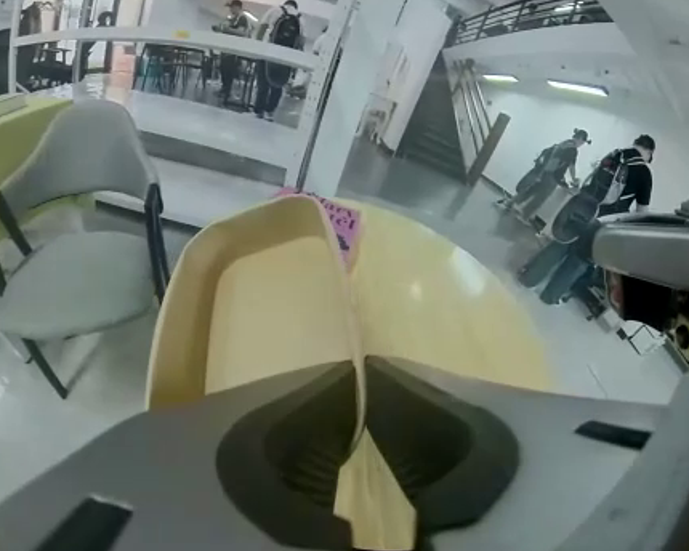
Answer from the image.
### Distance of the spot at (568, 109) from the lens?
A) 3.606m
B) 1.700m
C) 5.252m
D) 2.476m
D

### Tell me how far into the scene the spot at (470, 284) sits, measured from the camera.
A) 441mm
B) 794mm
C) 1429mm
A

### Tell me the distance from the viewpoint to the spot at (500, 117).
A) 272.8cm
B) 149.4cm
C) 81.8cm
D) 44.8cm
A

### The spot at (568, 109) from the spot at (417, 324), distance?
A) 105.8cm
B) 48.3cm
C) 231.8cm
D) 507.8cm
D

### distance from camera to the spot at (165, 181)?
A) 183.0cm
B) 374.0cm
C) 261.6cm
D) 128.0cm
D

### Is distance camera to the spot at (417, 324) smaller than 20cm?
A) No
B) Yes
A

